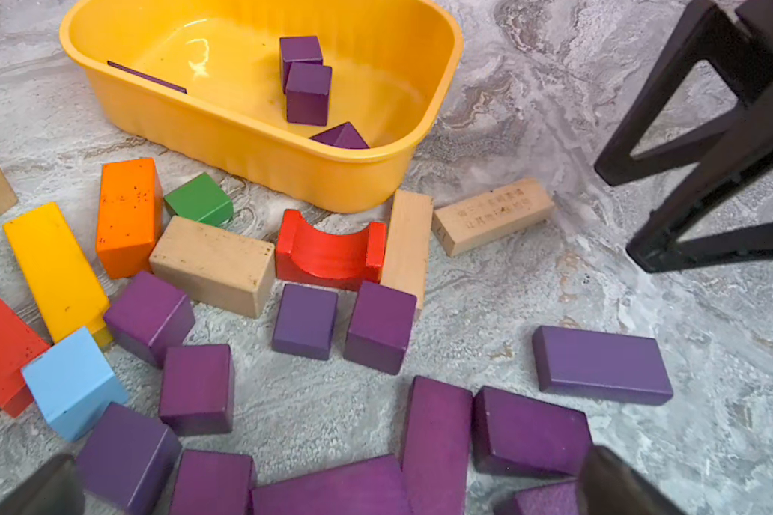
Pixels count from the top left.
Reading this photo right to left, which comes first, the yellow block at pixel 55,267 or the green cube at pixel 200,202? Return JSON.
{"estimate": "the green cube"}
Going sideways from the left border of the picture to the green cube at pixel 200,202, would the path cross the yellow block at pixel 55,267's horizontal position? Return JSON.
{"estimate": "yes"}
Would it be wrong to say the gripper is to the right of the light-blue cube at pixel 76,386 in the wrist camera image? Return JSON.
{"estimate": "no"}
